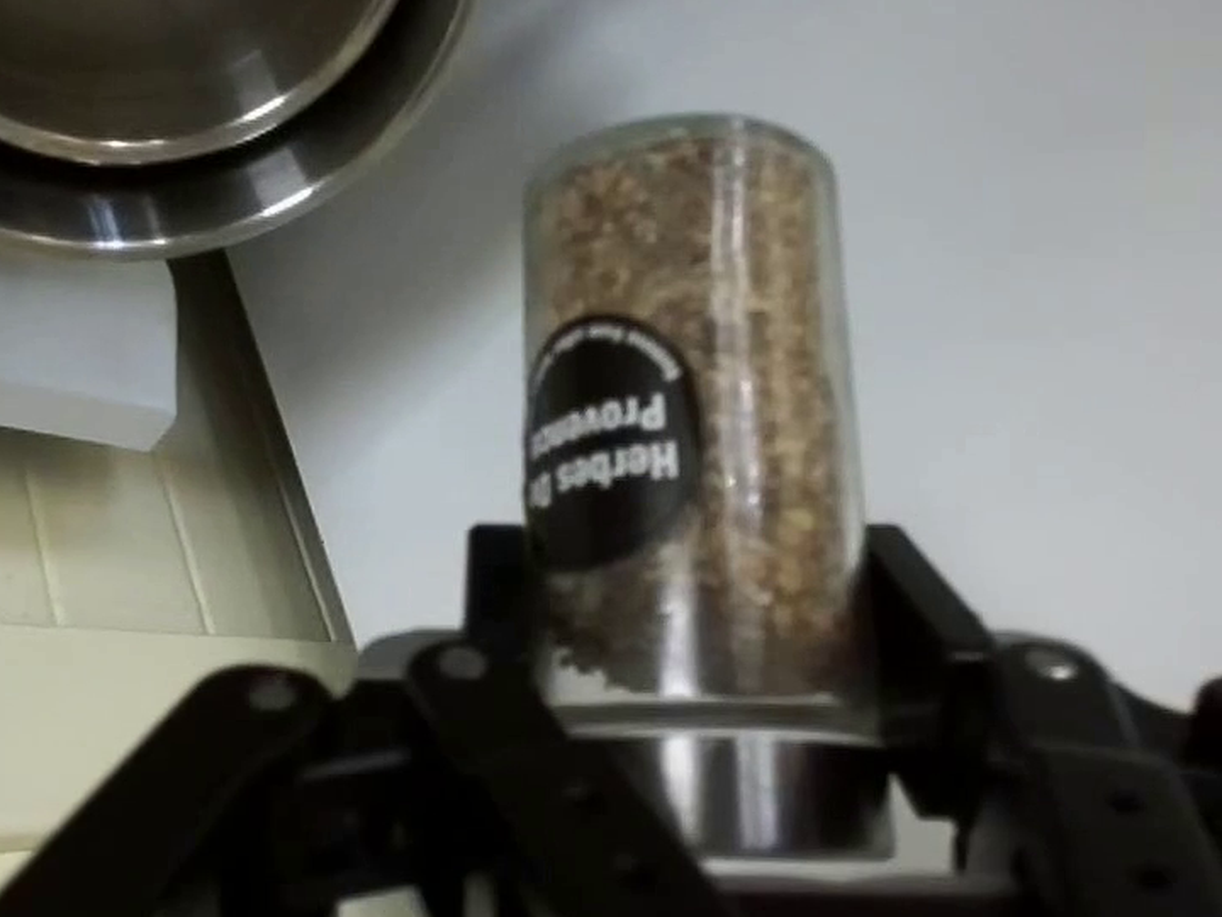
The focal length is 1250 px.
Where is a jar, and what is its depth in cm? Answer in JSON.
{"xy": [710, 362], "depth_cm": 14.7}
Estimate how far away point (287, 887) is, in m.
0.117
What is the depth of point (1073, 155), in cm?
42.3
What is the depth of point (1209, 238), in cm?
39.3
